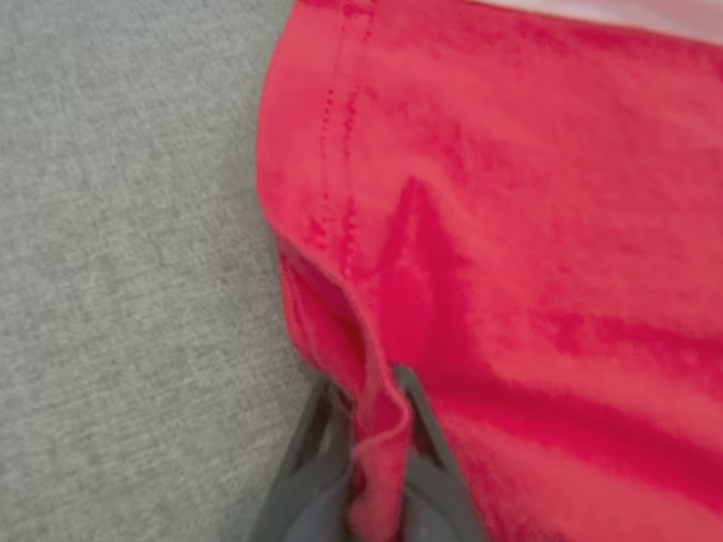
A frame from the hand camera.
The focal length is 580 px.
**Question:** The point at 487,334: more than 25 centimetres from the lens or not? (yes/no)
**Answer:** No.

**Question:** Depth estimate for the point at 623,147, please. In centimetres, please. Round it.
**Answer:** 13 centimetres.

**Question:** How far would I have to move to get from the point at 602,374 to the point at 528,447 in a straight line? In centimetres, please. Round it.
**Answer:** 2 centimetres.

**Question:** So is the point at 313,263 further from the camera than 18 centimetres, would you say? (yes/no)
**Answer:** No.

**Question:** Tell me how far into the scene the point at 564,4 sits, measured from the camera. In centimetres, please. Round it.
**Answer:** 16 centimetres.

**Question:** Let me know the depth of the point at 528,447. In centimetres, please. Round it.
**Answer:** 9 centimetres.

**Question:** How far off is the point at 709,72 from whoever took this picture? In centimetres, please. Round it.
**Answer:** 15 centimetres.

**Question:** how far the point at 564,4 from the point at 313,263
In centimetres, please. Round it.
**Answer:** 11 centimetres.

